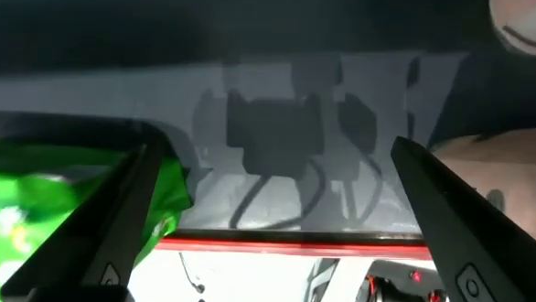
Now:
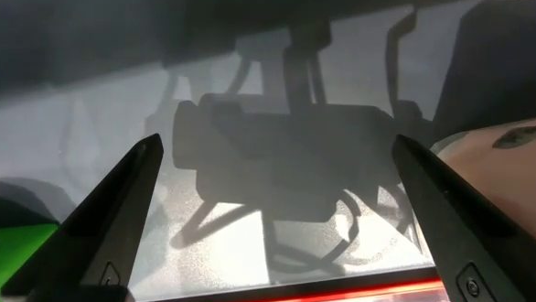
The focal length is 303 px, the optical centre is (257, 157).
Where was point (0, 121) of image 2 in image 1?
[158, 79]
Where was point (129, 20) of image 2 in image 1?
[268, 26]
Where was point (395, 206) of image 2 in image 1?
hidden
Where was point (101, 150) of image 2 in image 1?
[227, 111]
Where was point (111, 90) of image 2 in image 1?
[244, 70]
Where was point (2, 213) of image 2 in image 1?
[138, 145]
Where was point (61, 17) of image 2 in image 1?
[221, 16]
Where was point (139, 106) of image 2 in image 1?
[262, 85]
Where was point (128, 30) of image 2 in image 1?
[266, 33]
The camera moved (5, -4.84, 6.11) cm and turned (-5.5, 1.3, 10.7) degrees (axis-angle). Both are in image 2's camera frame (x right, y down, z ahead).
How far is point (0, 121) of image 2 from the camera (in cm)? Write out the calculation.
Same point in image 1: (158, 79)
Lens distortion: small
Without the rotation = (158, 79) rotated by (5.5, -1.3, -10.7) degrees = (132, 68)
Shift in x = 132 - 0 = 132 px
Pixels from centre = 132 - 257 = -125 px
Depth = (focal length * move right - pixels from centre * move ahead) / shift = (303 * 5 - (-125) * 6.11) / 132 = (1515 - (-763.75)) / 132 = 2278.75 / 132 = 17.3 cm
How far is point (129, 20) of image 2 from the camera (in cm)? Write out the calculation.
Same point in image 1: (268, 26)
Lens distortion: small
Without the rotation = (268, 26) rotated by (5.5, -1.3, -10.7) degrees = (233, -9)
Shift in x = 233 - 129 = 104 px
Pixels from centre = 233 - 257 = -24 px
Depth = (focal length * move right - pixels from centre * move ahead) / shift = (303 * 5 - (-24) * 6.11) / 104 = (1515 - (-146.64)) / 104 = 1661.64 / 104 = 16.0 cm
